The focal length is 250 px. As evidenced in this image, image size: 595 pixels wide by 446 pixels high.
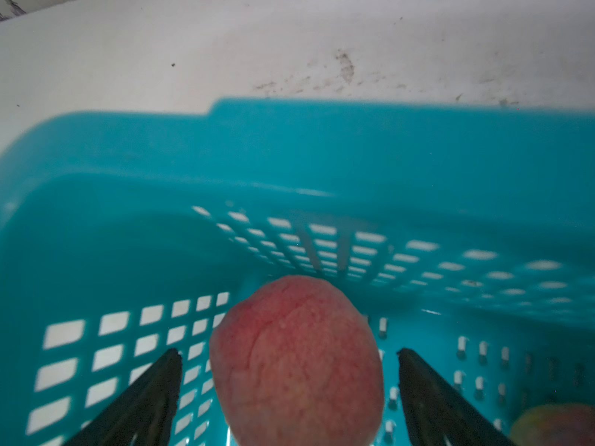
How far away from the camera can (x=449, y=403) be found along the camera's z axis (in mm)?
70

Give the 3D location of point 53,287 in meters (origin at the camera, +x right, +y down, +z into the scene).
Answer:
(-0.067, 0.016, 0.065)

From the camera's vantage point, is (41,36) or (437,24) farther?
(41,36)

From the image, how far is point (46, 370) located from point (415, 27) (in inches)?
8.36

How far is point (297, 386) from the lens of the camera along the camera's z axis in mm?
76

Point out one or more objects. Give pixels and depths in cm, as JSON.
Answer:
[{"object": "peach", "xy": [296, 367], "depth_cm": 7.7}]

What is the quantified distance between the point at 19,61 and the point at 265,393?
325 millimetres

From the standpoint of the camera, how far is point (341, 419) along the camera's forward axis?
0.254 ft

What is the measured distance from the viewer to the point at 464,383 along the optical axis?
12.3 centimetres

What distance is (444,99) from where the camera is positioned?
0.14 meters

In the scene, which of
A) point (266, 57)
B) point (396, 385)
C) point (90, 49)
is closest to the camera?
point (396, 385)

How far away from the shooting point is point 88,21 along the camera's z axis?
19.6 centimetres

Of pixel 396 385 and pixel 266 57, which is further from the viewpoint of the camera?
pixel 266 57

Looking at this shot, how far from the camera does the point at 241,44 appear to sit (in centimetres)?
16.6

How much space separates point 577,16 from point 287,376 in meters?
0.21

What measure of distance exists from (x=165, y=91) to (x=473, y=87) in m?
0.19

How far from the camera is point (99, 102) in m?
0.19

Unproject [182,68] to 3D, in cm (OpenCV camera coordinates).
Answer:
(-8.3, -10.3, 17.4)
